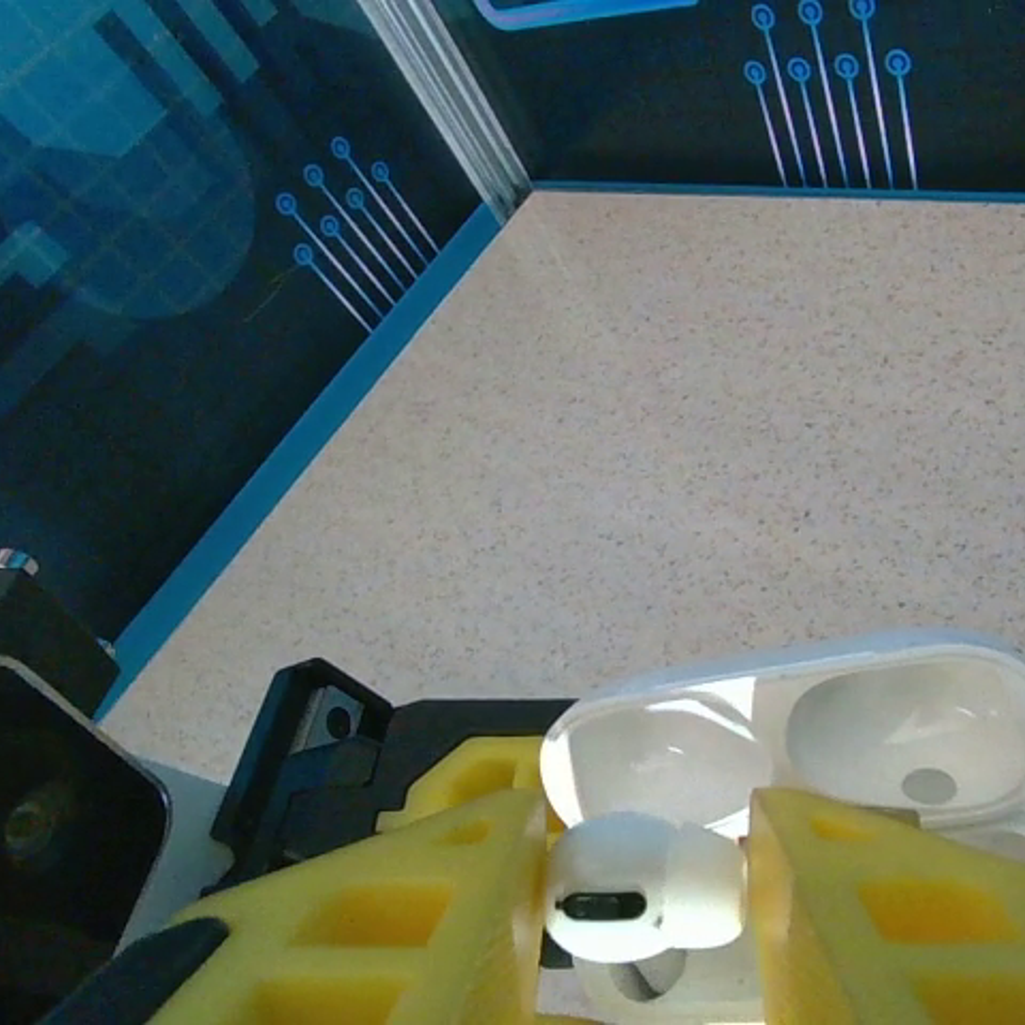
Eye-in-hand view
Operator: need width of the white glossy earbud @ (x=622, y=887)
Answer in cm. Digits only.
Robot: 1.4
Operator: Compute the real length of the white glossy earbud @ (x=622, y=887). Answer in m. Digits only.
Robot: 0.020
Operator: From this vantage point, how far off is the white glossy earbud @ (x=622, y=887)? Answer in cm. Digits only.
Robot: 8.3
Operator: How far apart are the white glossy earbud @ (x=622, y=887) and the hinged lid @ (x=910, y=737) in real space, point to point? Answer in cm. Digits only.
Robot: 3.3
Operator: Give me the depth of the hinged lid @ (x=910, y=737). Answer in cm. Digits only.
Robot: 8.7
